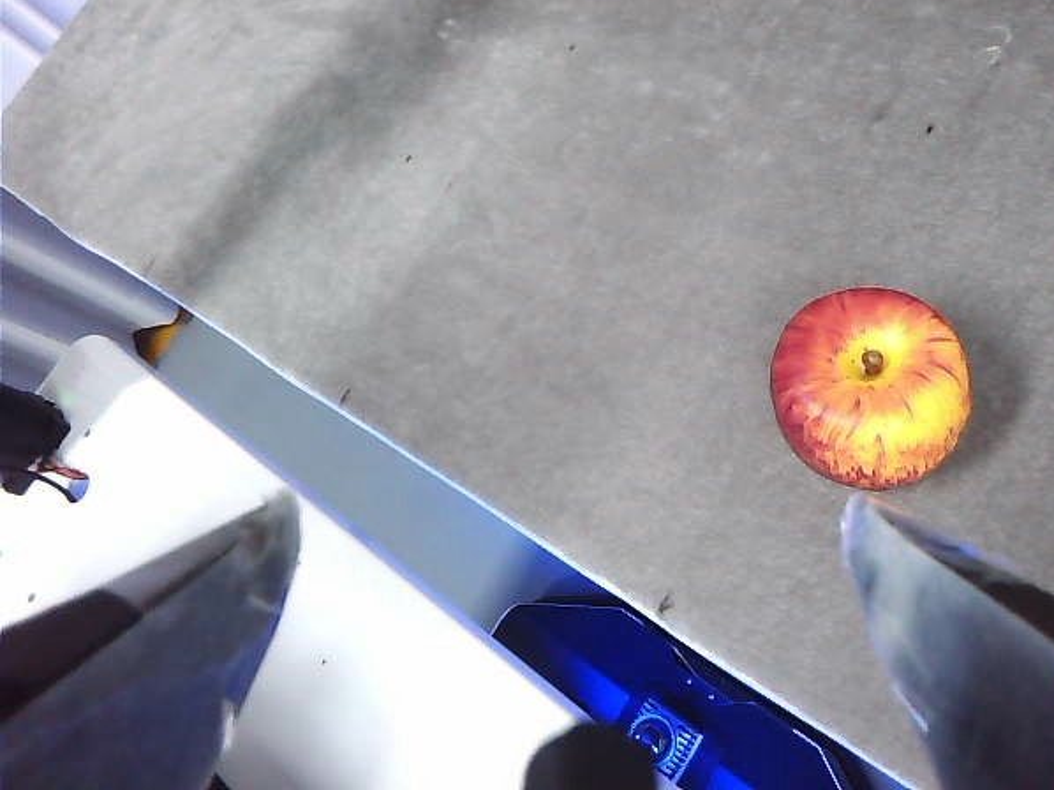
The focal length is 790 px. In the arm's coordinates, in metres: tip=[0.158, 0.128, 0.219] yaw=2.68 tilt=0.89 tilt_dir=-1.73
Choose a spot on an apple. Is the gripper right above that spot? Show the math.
Apple: pixel (871, 383)
Going straight down, the gripper lands at: (764, 662)
Offset right in the image ≈ 0.055 m
Offset up in the image ≈ 0.082 m
Image right, in the arm's axes = (cos(yaw), sin(yaw)) = (cos(2.68), sin(2.68)) = (-0.895, 0.445)
Image up, in the arm's axes = (-sin(yaw), cos(yaw)) = (-0.445, -0.895)
Move = offset right × image right + offset up × image up = 0.055 × (-0.895, 0.445) + 0.082 × (-0.445, -0.895) = (-0.086, -0.049) m
Target = tip + move = (0.158, 0.128) + (-0.086, -0.049) = (0.072, 0.079) m
Distance to move = √((-0.086)² + (-0.049)²) = 0.099 m
Lined up (within 0.02 m)? 0.099 ≥ 0.02, so no
